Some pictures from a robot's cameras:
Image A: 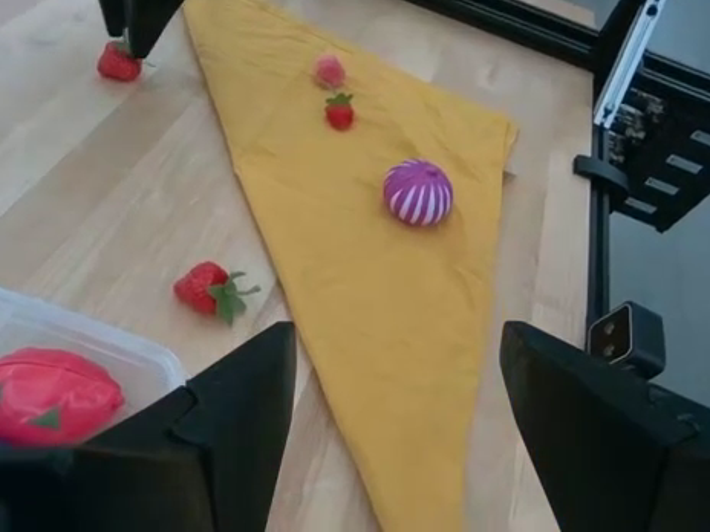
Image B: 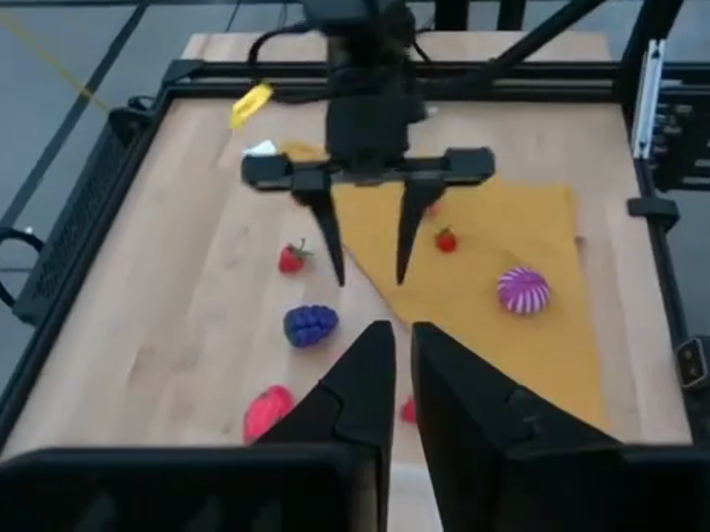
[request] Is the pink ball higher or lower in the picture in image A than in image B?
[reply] higher
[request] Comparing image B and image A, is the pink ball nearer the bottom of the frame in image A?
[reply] no
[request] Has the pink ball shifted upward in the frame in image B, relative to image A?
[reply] no
